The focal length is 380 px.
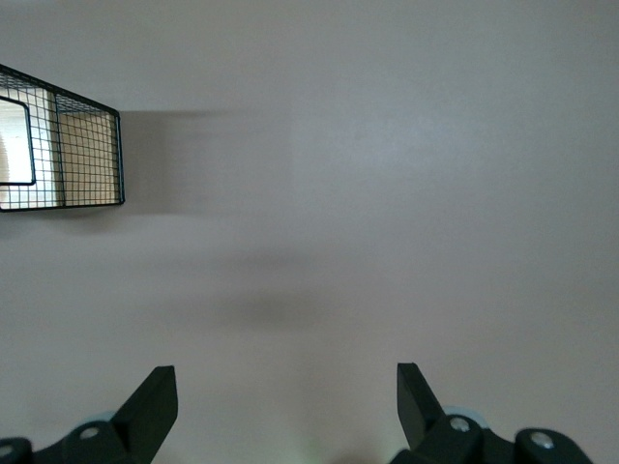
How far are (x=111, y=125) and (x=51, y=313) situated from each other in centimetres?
36.3

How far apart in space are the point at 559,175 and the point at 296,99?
442 millimetres

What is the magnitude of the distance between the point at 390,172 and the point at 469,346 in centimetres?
32.8

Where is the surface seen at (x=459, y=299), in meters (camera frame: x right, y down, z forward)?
(0.250, 0.111, 0.631)

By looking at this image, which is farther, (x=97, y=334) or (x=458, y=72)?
(x=97, y=334)

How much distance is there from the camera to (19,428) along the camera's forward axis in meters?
0.711

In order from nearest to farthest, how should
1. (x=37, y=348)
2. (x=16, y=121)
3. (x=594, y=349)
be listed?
(x=16, y=121) → (x=594, y=349) → (x=37, y=348)

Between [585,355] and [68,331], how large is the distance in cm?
91.5

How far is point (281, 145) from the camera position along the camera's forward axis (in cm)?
61.9

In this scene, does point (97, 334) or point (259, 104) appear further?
point (97, 334)

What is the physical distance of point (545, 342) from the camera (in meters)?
0.632

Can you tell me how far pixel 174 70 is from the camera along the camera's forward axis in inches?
24.17

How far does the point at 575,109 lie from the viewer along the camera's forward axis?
1.916ft

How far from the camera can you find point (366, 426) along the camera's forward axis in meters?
0.670

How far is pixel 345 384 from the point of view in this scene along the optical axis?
0.662 meters

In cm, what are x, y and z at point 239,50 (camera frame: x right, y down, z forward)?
(-11.8, -29.7, 60.4)

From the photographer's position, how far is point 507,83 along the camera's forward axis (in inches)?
23.06

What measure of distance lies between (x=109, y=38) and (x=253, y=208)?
368 millimetres

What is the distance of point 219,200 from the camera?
0.636 meters

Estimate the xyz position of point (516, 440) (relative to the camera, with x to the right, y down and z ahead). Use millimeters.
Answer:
(54, 54, 97)

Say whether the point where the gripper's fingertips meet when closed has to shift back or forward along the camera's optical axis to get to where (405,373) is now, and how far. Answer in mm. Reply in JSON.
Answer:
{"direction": "back", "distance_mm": 24}

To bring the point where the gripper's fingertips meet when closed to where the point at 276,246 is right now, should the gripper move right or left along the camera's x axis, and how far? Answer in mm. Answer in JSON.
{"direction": "left", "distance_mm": 50}

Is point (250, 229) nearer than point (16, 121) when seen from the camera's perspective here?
No

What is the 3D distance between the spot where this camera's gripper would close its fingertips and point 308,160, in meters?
0.490

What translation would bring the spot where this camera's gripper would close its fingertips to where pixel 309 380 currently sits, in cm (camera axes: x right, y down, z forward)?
(0.6, 20.2, 50.1)

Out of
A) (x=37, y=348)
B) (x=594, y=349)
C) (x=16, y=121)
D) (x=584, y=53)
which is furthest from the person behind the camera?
(x=37, y=348)

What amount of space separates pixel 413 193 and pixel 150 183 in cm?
44.5
